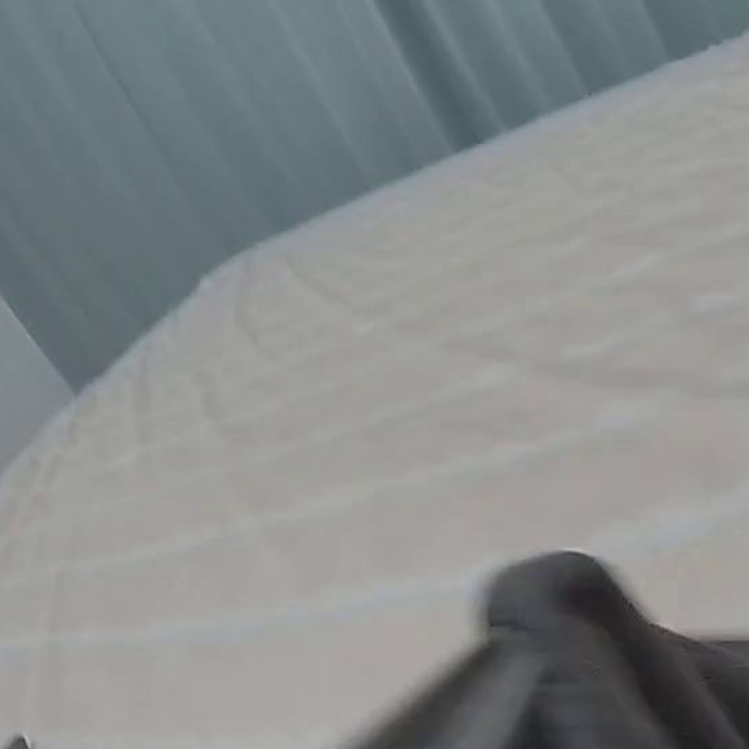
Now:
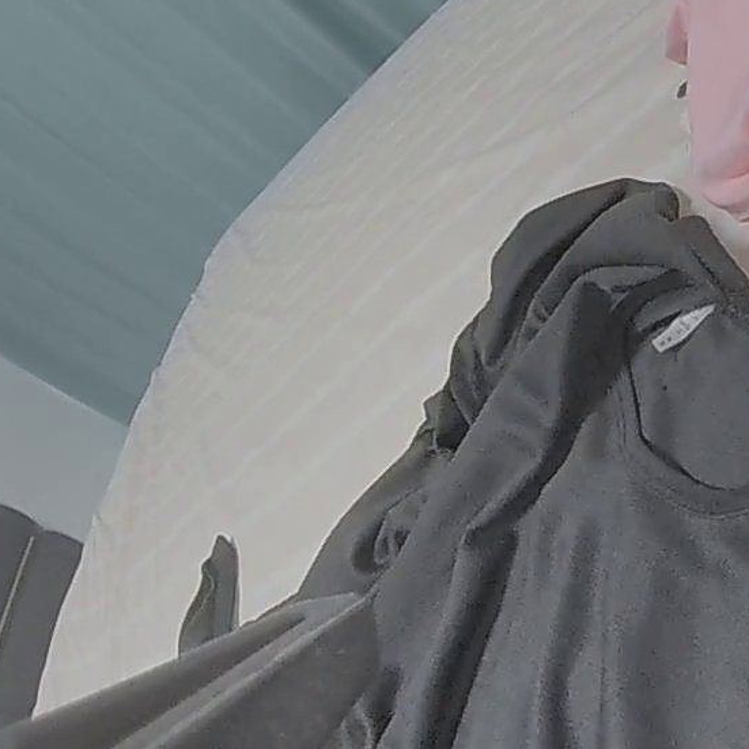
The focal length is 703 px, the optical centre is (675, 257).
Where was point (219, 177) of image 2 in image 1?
[261, 190]
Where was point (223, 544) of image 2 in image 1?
out of view
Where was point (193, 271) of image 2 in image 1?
[199, 271]
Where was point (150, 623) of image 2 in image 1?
out of view
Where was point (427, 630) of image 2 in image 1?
out of view
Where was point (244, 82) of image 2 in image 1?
[322, 105]
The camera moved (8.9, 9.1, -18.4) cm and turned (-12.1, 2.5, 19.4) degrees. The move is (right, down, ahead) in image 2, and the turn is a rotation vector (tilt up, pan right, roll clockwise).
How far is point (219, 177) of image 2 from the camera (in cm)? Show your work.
In image 1: (261, 190)
Lens distortion: too large to triangulate
Estimated depth ≈ 164.8 cm
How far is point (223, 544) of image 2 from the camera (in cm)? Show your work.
In image 1: out of view, so can't triangulate
Estimated depth ≈ 47.5 cm
